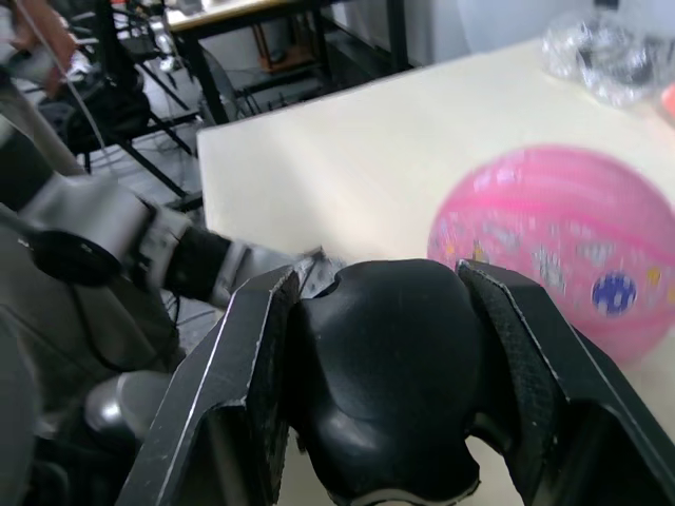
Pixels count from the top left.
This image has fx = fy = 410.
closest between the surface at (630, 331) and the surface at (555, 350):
The surface at (555, 350).
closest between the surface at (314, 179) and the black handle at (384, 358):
The black handle at (384, 358).
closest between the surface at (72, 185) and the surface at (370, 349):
The surface at (370, 349).
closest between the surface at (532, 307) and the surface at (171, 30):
The surface at (532, 307).
